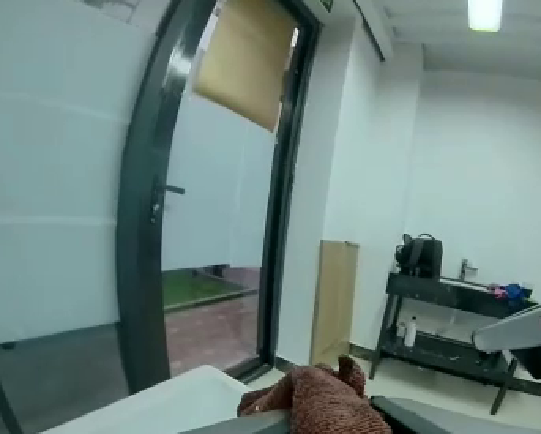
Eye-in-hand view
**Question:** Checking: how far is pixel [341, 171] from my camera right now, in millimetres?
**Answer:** Estimated at 1517mm.

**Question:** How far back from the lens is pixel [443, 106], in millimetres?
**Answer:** Pixel [443, 106] sits about 1700mm away.

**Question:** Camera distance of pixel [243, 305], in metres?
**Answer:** Pixel [243, 305] sits about 1.402m away.

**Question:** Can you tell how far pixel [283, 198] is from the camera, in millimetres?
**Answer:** Maybe 1549mm.

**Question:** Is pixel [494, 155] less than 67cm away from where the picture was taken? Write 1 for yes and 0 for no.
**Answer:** 0

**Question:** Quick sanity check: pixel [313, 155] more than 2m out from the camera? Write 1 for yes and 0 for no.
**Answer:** 0

